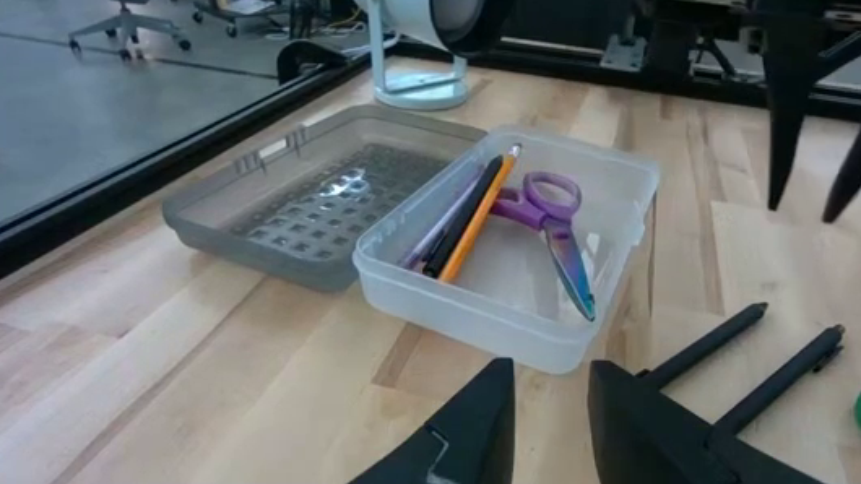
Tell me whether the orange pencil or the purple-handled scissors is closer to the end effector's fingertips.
The orange pencil.
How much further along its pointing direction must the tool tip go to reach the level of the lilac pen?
213 millimeters.
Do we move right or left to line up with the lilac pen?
Left.
